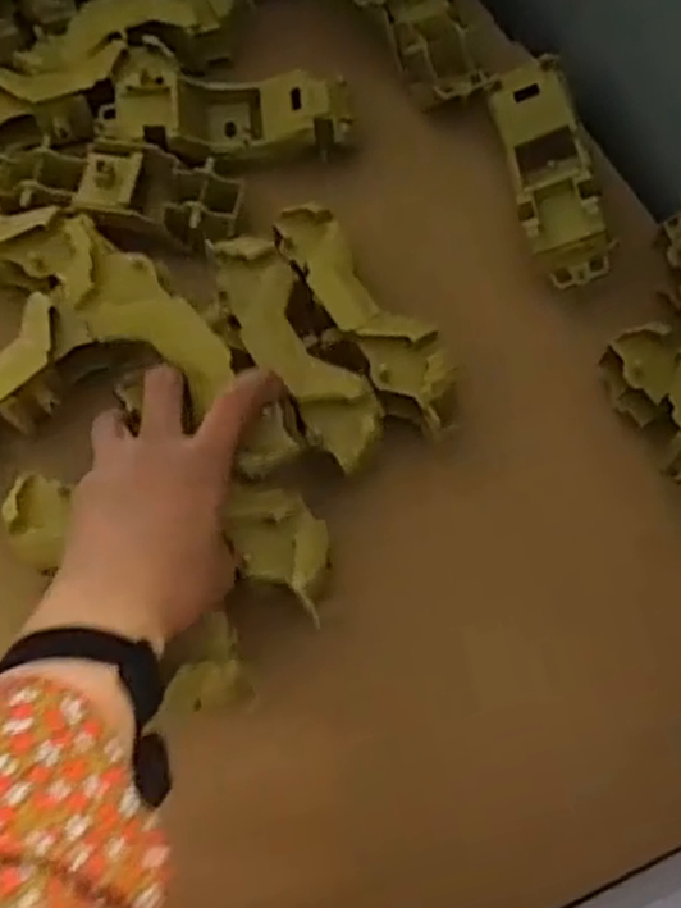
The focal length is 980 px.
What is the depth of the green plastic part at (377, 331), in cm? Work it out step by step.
Edge pixels: (291, 208), (440, 428)
Real span ~ 15.9 cm
Apparent span = sqrt((440 - 291)**2 + (428 - 208)**2) = 266 px
Distance = focal length * real span / apparent span = 980 * 15.9 / 266 = 58.6 cm
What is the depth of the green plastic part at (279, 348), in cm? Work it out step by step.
Edge pixels: (220, 241), (363, 457)
Real span ~ 14.9 cm
Apparent span = sqrt((363 - 220)**2 + (457 - 241)**2) = 259 px
Distance = focal length * real span / apparent span = 980 * 14.9 / 259 = 56.4 cm
